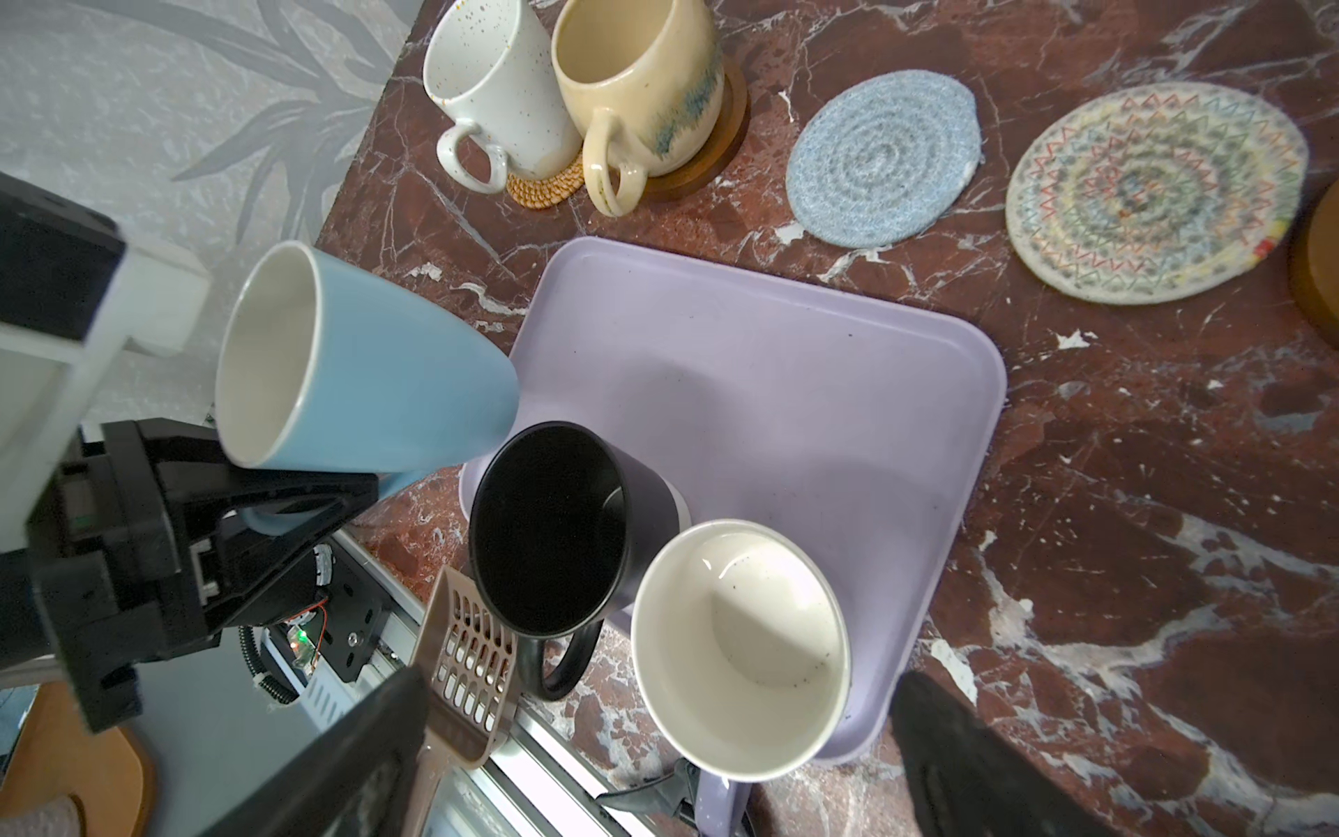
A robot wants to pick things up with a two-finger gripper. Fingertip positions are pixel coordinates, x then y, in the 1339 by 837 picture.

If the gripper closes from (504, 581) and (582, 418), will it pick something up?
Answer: No

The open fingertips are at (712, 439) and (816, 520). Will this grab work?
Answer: No

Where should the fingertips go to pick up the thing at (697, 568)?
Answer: [[614, 661], [689, 495]]

